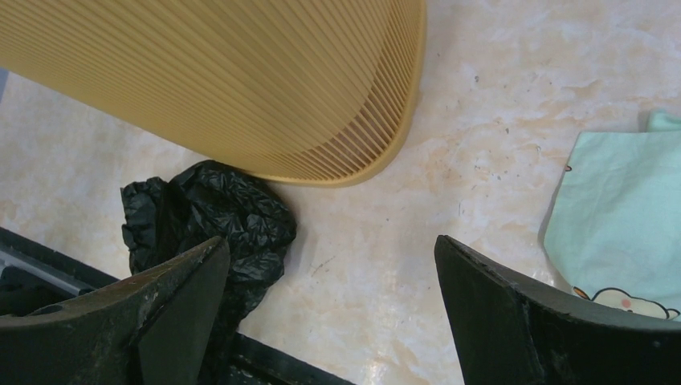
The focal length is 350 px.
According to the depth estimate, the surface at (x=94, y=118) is 488mm from the camera.
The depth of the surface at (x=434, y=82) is 331mm.
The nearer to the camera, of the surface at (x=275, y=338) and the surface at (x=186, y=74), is the surface at (x=186, y=74).
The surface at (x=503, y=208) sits 298mm from the camera.
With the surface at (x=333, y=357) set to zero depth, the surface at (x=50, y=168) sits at 177mm.
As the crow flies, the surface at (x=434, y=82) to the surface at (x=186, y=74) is 243mm.
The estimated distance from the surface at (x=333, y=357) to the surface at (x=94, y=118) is 461mm.
